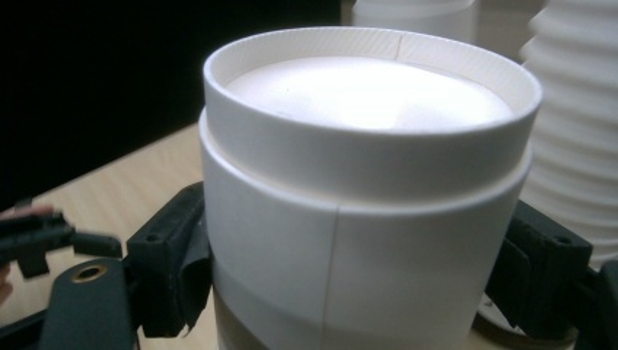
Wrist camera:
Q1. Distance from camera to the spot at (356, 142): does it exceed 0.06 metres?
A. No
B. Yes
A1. A.

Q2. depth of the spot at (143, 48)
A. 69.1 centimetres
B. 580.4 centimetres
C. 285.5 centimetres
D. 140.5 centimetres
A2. A.

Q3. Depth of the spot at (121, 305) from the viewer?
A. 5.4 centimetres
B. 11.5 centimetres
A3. A.

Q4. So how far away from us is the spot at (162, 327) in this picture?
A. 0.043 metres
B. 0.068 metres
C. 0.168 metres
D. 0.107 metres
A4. B.

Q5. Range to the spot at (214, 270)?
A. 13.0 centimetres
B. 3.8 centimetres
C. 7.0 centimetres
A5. C.

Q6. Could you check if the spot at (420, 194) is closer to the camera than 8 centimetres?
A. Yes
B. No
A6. A.

